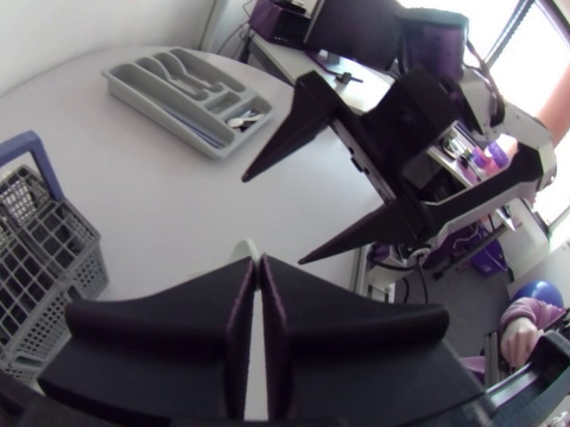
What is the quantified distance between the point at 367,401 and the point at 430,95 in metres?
0.161

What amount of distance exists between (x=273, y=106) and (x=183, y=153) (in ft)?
0.997

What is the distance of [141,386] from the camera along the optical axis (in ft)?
0.099

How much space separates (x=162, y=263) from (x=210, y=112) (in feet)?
1.233

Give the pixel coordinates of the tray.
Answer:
(189, 87)

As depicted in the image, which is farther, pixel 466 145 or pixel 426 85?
pixel 466 145

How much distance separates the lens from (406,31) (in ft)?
0.501

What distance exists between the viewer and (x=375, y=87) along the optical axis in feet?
4.821

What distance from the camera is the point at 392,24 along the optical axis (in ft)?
3.670

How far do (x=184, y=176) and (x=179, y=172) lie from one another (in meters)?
0.011

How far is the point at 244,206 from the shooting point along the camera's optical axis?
466 mm

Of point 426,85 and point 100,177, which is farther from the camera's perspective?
point 100,177

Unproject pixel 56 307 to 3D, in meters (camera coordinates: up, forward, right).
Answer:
(-0.096, 0.174, -0.210)

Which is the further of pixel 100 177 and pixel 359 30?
pixel 359 30

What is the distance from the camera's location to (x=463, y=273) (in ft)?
6.738

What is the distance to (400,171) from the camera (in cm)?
18.4

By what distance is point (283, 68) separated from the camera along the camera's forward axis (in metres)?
1.004

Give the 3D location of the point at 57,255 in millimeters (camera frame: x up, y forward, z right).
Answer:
(-44, 178, -203)

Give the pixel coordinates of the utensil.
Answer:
(248,248)
